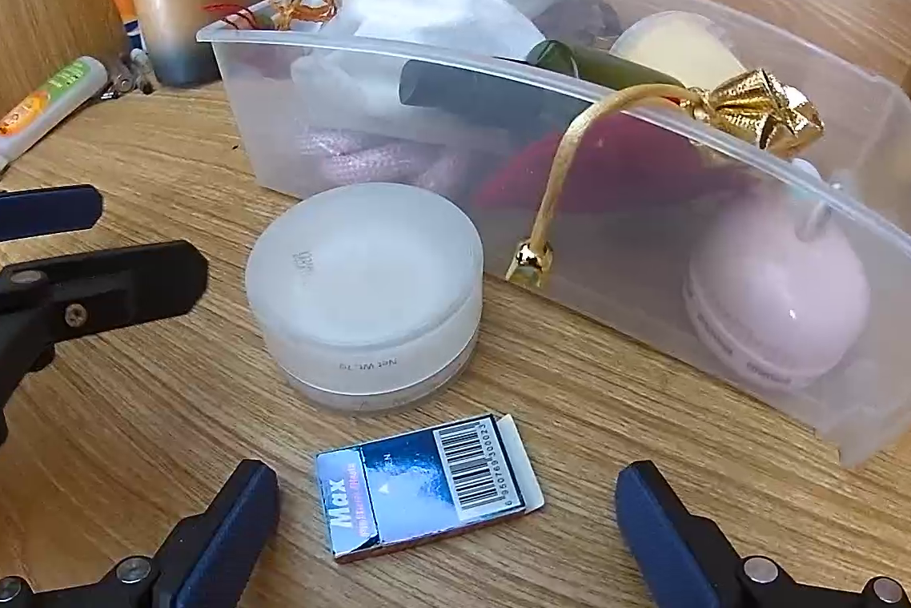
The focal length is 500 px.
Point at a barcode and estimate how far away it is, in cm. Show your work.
Location: (477, 469)
Endpoints: (446, 477), (505, 459)
Span in the image = sqrt((505 - 446)^2 + (477 - 459)^2) = 62 px
Physical span ≈ 1.5 cm
Distance from the camera = focal length * physical span / span in the image = 500 * 1.5 / 62 = 12.1 cm
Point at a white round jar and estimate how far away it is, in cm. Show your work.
Location: (367, 289)
Endpoints: (246, 298), (483, 298)
Span in the image = 483 - 246 = 237 px
Physical span ≈ 6.1 cm
Distance from the camera = focal length * physical span / span in the image = 500 * 6.1 / 237 = 12.9 cm
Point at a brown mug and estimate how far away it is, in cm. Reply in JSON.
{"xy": [190, 1], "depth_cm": 21.8}
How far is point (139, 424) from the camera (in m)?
0.129
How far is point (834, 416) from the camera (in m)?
0.113
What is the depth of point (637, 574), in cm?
10.5
